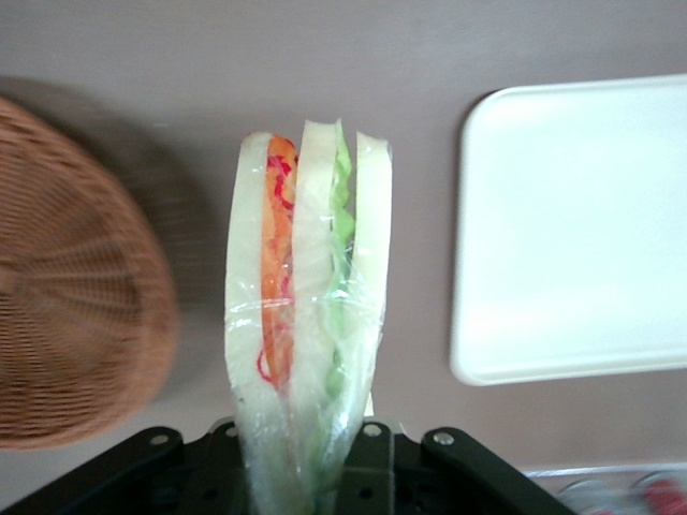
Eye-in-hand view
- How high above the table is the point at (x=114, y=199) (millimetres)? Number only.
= 58
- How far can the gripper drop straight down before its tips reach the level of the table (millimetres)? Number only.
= 192
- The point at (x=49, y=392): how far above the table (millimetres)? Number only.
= 21
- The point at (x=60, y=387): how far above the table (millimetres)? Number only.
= 19
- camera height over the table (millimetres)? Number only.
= 320
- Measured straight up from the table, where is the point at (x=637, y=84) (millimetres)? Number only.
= 0
